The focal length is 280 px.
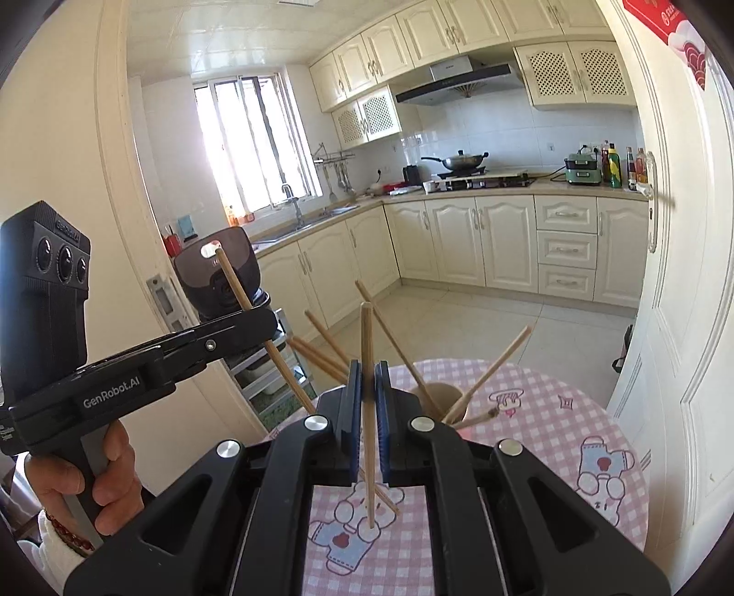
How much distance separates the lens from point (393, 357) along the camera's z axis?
163.8cm

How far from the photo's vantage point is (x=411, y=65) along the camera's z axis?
150.9 cm

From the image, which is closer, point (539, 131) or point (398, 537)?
point (398, 537)

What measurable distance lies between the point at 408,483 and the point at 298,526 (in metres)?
0.035

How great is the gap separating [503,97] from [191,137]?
2.307m

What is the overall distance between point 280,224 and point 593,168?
2309mm

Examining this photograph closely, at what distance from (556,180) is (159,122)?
9.152 feet

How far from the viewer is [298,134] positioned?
2217mm

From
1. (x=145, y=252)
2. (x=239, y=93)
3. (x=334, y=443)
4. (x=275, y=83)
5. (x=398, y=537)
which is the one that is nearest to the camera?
(x=334, y=443)

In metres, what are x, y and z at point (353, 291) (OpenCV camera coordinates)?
(-0.090, -0.049, 2.108)

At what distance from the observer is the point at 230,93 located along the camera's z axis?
1751 mm

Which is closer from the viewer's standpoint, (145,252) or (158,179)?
(145,252)

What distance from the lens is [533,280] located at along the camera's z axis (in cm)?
163.7

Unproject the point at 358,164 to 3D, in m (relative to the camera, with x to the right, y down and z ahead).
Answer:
(-0.073, -1.365, 2.663)

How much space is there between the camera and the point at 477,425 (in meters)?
0.340

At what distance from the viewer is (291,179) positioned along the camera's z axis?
7.613ft

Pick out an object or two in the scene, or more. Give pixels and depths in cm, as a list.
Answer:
- desk [574,413]: 28.7 cm

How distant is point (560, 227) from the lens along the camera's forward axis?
4.399 ft
